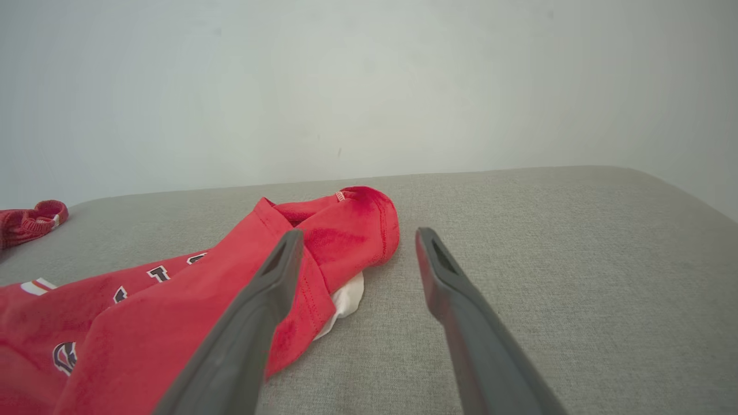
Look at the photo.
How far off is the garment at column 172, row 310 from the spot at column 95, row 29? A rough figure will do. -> 70 centimetres
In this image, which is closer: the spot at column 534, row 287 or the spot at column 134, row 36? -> the spot at column 534, row 287
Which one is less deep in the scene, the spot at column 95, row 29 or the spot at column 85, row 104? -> the spot at column 95, row 29
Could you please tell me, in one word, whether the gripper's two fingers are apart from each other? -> Yes
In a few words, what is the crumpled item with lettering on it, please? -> A red garment
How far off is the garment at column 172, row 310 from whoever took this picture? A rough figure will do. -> 19 centimetres
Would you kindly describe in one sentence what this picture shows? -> Two gripper fingers reach over a grey surface where a crumpled red garment with lettering lies, with part of another red item at the left edge and a pale wall behind.
